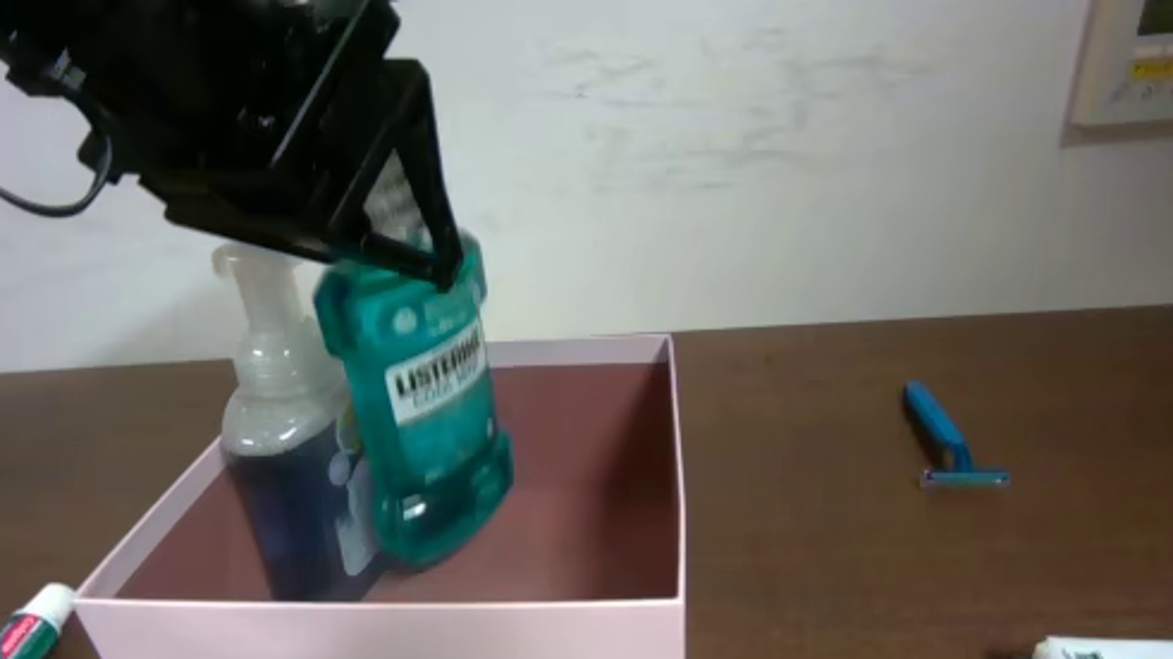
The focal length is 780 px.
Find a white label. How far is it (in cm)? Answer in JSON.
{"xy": [428, 378], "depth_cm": 30.4}
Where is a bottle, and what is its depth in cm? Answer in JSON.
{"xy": [402, 328], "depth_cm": 28.8}
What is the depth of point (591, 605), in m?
0.219
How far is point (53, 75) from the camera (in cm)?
18.8
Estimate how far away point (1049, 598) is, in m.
0.336
